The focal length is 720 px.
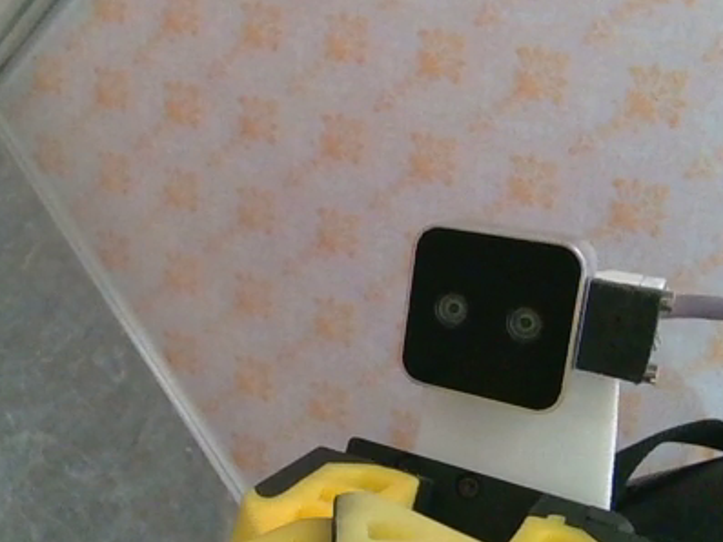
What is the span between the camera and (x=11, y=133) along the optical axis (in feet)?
2.540

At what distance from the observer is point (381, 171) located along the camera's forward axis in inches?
27.64

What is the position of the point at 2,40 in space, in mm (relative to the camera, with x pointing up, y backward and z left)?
(266, -803, 414)

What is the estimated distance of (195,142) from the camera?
0.768m

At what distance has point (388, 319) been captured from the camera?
728 mm

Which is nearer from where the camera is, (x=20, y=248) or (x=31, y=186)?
(x=20, y=248)

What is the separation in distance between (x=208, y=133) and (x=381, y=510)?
715 millimetres

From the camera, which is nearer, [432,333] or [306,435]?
[432,333]

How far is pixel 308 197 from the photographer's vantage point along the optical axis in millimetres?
734

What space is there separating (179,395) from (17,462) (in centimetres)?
21.5

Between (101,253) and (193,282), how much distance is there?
0.431 ft

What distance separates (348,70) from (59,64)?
1.182ft

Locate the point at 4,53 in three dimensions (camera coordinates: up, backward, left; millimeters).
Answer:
(254, -810, 416)

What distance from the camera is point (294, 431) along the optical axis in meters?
0.794

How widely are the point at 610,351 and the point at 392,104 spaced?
21.44 inches

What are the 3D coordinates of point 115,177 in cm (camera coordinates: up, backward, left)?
(10.8, -81.3, 28.4)

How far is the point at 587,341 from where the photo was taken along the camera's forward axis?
0.173m

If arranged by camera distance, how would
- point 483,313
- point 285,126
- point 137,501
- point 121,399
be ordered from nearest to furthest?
1. point 483,313
2. point 137,501
3. point 121,399
4. point 285,126

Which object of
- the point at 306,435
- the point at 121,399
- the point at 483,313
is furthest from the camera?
the point at 306,435

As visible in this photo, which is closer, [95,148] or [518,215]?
[518,215]

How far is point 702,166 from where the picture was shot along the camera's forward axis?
0.605 m

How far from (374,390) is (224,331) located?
18.3 centimetres

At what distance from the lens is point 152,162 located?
0.792 m
